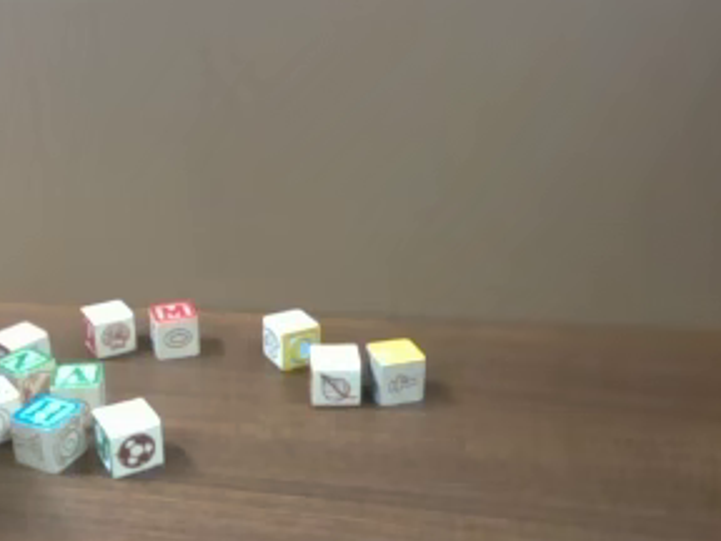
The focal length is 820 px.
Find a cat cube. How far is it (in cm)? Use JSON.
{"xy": [396, 354], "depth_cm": 50.8}
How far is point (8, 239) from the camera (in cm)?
65.8
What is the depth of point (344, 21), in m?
0.551
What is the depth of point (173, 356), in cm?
57.6
